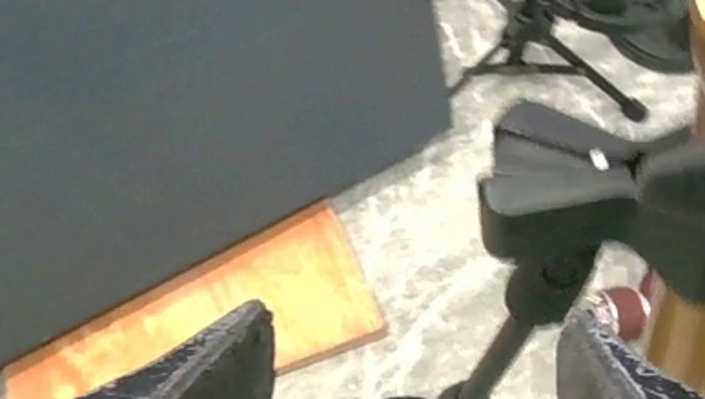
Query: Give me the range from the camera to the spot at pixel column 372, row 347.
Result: 0.508 meters
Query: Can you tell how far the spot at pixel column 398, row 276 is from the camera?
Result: 0.538 meters
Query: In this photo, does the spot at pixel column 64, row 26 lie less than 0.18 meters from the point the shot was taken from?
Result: No
